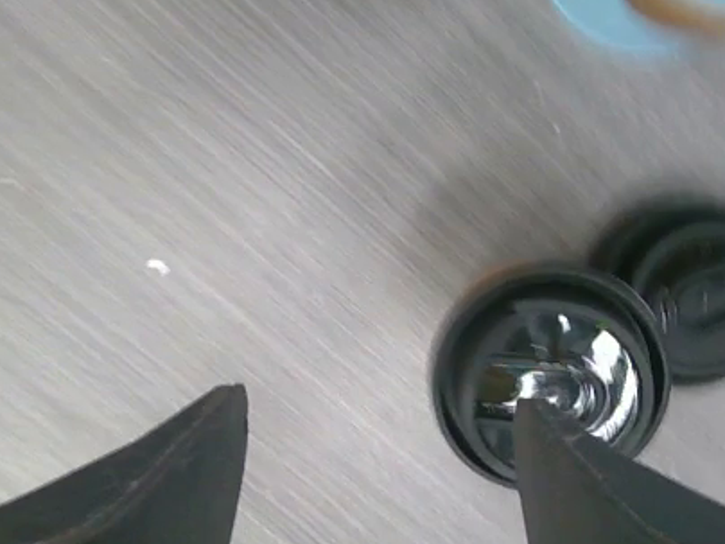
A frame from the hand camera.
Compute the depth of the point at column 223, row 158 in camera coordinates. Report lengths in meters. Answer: 0.347
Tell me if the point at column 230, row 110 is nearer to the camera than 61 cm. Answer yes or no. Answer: Yes
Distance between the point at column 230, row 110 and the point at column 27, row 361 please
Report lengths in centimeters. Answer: 16.9
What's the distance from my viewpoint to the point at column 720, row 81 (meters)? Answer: 0.328
